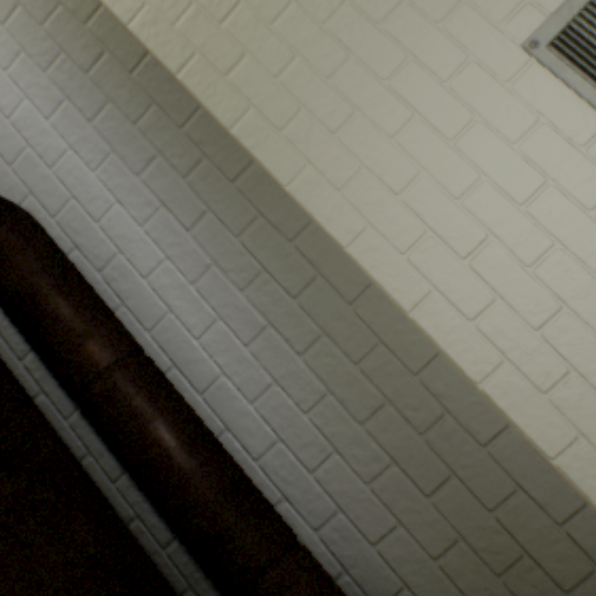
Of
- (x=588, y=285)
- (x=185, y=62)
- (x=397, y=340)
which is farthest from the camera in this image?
(x=185, y=62)

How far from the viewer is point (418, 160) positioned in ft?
5.97

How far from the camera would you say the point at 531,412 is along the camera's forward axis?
1.73 metres

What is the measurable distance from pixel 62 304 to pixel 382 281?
3.07 feet

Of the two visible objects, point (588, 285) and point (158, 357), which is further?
point (158, 357)

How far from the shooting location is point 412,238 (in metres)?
1.82

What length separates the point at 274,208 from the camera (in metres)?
1.94

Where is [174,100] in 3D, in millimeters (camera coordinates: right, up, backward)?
(-375, 604, -2031)

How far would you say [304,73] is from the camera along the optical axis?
6.28 ft

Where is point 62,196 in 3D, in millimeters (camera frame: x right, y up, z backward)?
(-755, 330, -2144)

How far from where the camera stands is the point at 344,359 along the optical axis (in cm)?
187

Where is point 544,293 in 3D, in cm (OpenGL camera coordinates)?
(62, 2, -173)

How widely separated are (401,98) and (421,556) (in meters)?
1.22

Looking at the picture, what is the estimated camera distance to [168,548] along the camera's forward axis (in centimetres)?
202

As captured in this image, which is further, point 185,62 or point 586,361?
point 185,62

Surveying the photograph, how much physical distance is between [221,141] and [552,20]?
947mm

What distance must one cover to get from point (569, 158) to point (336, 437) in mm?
950

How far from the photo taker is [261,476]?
194 cm

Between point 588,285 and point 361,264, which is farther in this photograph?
point 361,264

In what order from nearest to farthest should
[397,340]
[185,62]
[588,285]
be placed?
[588,285]
[397,340]
[185,62]

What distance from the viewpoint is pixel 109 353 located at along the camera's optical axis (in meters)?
1.95

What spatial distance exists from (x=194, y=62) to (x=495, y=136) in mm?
913

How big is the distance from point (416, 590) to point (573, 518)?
0.44 meters
